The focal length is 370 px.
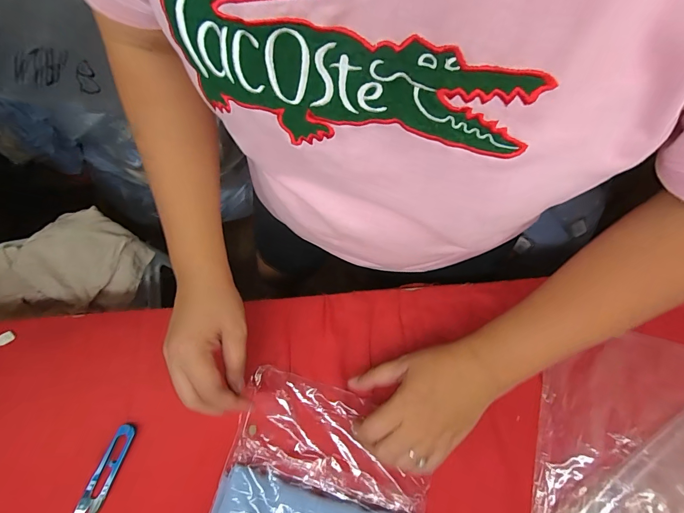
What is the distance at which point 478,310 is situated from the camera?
479 mm

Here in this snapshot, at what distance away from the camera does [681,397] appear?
425 mm

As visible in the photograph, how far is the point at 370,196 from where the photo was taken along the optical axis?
271mm

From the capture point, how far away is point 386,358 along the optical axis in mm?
441

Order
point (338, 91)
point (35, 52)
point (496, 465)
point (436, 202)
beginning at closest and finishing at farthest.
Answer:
point (338, 91) → point (436, 202) → point (496, 465) → point (35, 52)

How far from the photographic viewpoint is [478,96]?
0.591ft

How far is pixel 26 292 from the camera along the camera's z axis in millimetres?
657

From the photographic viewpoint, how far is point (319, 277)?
85.2 centimetres

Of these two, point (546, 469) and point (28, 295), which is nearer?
point (546, 469)

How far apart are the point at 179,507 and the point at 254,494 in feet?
0.281

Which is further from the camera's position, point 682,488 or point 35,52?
point 35,52

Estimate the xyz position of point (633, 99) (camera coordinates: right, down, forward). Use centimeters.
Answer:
(13.5, -7.2, 17.5)

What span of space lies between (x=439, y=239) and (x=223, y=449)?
0.320 m

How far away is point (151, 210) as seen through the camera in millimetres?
1226

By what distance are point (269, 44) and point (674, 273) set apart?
314 millimetres

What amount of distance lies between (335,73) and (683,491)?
53.2 centimetres

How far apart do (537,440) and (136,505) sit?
0.440 m

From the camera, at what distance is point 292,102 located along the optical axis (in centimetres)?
21.6

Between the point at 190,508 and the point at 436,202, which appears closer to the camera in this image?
the point at 436,202

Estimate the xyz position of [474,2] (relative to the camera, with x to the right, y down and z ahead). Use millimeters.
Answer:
(55, -105, 158)

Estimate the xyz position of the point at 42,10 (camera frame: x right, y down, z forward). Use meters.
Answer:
(-0.530, -0.434, 0.663)

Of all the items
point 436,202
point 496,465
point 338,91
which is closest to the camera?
point 338,91

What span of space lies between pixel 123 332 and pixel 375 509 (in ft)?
1.177
